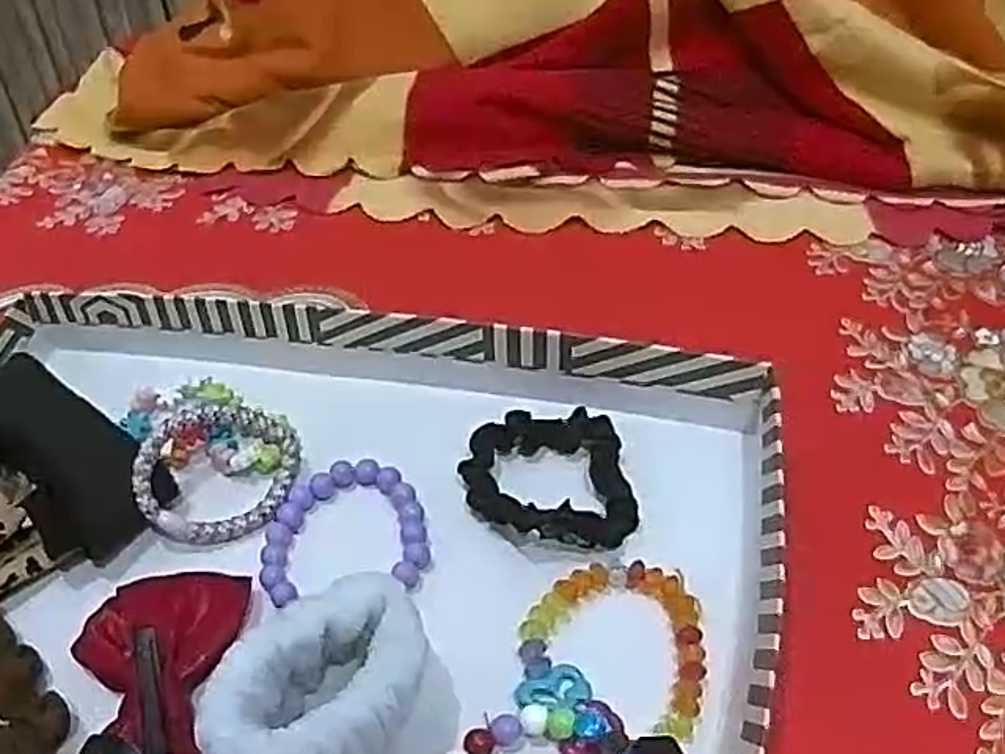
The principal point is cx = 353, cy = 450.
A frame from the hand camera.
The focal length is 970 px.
Question: What would the coordinates of the black scrunchie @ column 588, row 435 be in the camera's reference frame (x right, y down, z forward), in m?
Answer: (0.083, -0.028, 0.356)

